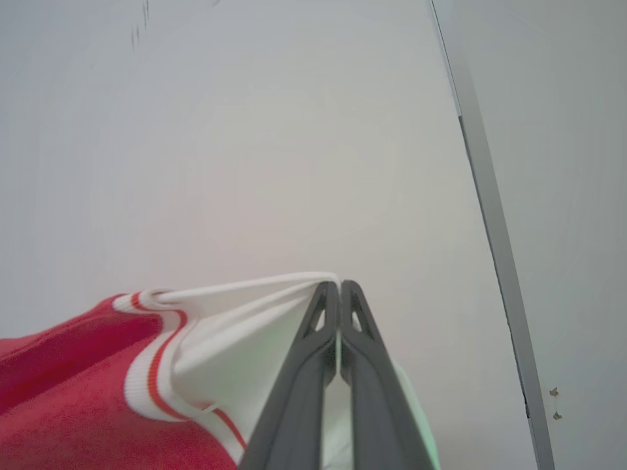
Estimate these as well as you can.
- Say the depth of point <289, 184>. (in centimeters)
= 42
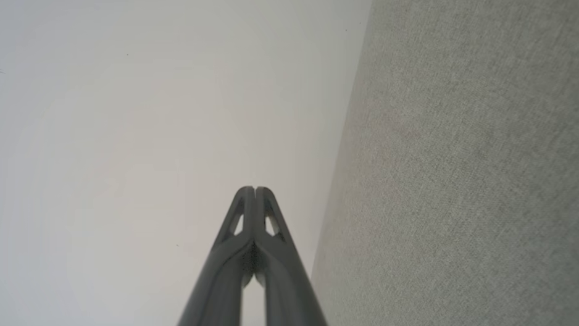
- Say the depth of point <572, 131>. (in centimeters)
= 13
